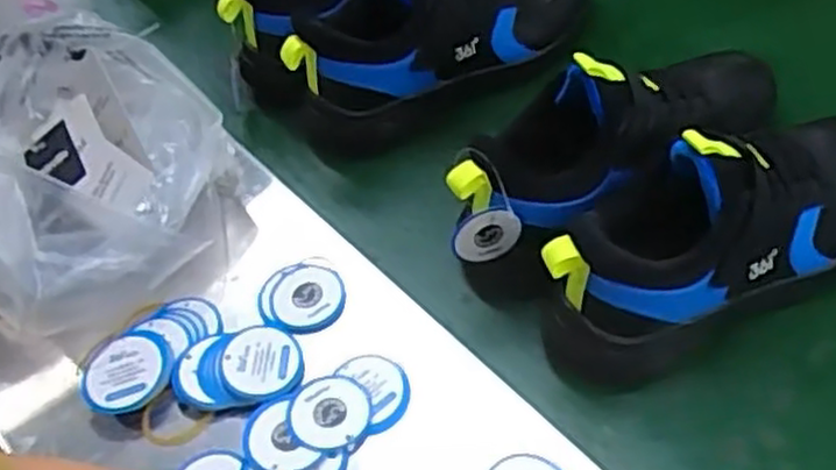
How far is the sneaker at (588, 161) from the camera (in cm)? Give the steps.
Edges: (462, 276), (755, 55)
Real size across the line of sight ≈ 25.7 cm
Size in pixels = √((755 - 462)² + (276 - 55)²) = 367 px
Focal length ≈ 840 px
Depth = focal length · real size / size in pixels = 840 · 25.7 / 367 = 58.8 cm
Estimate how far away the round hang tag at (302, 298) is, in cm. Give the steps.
Edges: (257, 298), (346, 298)
Real size across the line of sight ≈ 5.8 cm
Size in pixels = 346 - 257 = 89 px
Depth = focal length · real size / size in pixels = 840 · 5.8 / 89 = 54.7 cm
